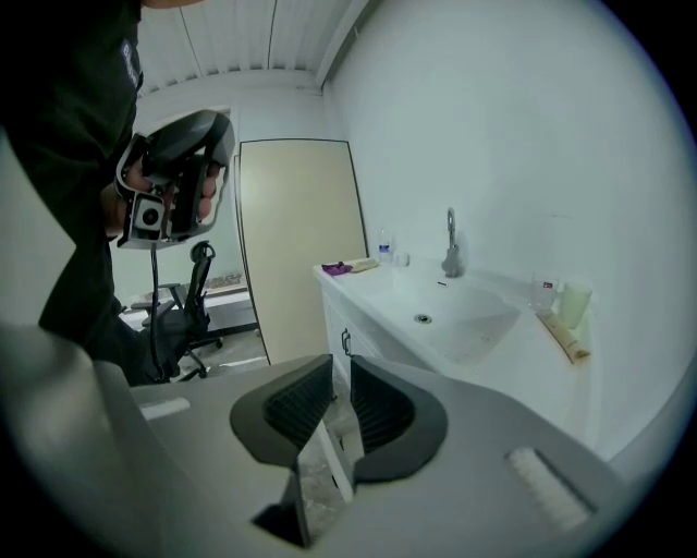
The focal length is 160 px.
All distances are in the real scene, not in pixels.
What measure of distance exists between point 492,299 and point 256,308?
130.8cm

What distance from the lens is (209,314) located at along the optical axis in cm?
147.8

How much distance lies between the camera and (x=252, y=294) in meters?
1.064

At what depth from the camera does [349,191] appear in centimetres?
123.6

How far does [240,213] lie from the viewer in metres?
0.995

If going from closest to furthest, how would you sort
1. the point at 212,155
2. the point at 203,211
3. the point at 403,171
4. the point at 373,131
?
the point at 212,155, the point at 203,211, the point at 403,171, the point at 373,131

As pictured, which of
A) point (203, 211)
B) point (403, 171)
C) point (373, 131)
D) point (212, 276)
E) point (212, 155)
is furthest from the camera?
point (212, 276)

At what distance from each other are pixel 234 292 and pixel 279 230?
1262 mm

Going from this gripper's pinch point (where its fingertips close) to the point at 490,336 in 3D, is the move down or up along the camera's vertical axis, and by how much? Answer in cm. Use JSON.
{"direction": "down", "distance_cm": 11.4}

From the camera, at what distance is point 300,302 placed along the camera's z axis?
1160 mm

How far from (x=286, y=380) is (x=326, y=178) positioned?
1.391 meters

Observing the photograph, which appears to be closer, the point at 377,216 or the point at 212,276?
the point at 377,216

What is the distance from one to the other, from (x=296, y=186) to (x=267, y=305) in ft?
2.947

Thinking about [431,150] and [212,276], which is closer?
[431,150]

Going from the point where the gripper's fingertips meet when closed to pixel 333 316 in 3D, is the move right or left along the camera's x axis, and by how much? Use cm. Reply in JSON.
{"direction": "left", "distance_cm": 6.4}

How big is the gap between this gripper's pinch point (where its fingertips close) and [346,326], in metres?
0.584

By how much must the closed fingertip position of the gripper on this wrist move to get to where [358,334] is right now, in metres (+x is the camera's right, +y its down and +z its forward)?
(0.046, 0.149, 0.457)

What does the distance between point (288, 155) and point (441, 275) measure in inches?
53.30

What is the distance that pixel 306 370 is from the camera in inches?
3.24

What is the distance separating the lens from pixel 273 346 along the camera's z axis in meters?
1.123

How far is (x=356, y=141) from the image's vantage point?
112.2 cm

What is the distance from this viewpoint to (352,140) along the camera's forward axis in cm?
118.0

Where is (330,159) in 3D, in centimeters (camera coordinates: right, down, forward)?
(-14.1, -96.8, 118.4)

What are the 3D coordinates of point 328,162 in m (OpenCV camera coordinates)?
(-0.157, -0.930, 1.179)

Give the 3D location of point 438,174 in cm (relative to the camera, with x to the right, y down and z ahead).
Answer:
(40.5, -45.7, 61.2)

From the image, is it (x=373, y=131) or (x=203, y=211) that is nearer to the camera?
(x=203, y=211)

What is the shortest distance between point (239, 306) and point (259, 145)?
5.203 feet
